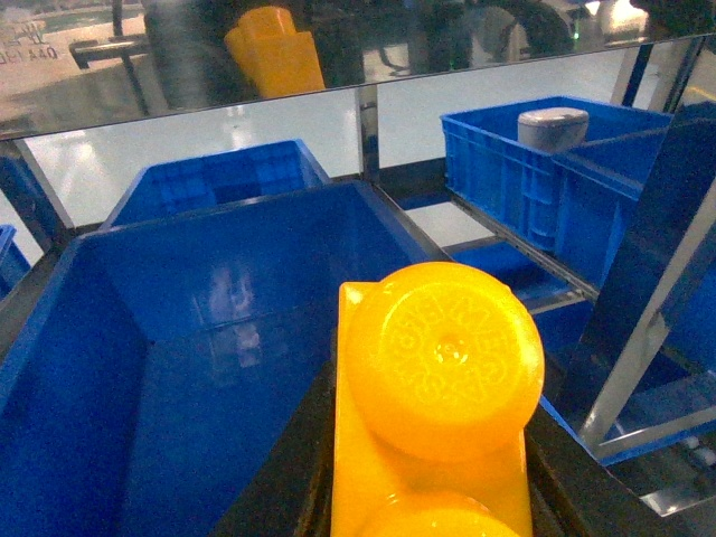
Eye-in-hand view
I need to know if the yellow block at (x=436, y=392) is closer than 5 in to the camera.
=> yes
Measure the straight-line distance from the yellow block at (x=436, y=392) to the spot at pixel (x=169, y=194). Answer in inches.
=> about 39.6 in
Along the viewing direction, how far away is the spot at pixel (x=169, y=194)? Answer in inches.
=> about 37.5 in
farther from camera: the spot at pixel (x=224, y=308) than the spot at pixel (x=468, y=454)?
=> yes
